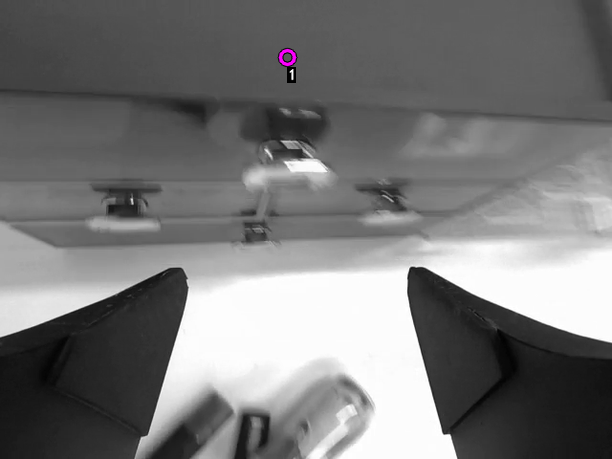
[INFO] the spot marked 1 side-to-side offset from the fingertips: Left: 0.2 cm.
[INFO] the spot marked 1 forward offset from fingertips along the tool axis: 6.0 cm.
